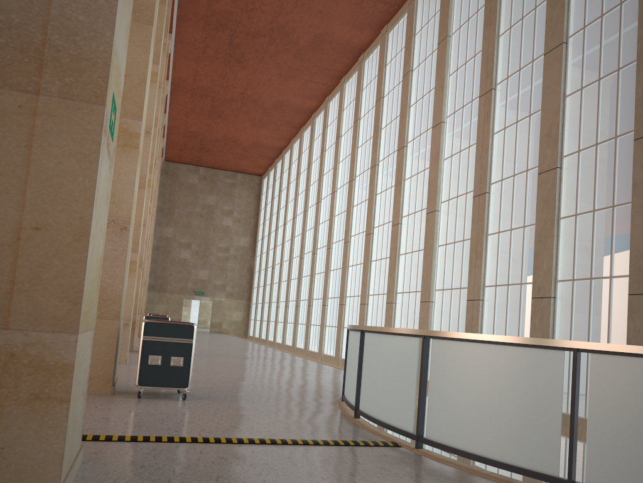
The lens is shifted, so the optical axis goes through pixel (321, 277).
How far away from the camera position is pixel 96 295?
6.04m

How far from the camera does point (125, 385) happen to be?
12490 mm

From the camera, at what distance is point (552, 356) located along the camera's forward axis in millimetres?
6556

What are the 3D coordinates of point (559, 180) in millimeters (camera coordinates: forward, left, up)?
(14914, -6396, 2621)

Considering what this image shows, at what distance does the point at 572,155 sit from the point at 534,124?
2.16 meters

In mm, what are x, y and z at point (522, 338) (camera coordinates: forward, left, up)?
(6806, -2465, -742)

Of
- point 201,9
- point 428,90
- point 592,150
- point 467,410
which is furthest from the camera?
point 201,9

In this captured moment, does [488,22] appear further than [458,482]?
Yes

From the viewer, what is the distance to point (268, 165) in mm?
56077

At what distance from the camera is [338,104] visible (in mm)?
35360

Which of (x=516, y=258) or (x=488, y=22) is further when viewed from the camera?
(x=488, y=22)

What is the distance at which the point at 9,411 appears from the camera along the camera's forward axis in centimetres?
468

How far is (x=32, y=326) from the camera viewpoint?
4774mm

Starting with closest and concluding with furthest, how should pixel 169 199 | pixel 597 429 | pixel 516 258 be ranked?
pixel 597 429 → pixel 516 258 → pixel 169 199

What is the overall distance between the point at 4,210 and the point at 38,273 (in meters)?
0.60

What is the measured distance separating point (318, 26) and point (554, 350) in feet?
88.2

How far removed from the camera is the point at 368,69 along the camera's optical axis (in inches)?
1217

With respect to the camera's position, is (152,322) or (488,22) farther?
(488,22)

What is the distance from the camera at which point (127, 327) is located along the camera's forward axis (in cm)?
1742

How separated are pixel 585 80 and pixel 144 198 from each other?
1336cm

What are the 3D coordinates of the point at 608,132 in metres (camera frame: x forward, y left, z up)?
(13.53, -6.98, 3.54)

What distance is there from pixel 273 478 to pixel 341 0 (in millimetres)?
25950

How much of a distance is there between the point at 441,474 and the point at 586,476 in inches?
64.8
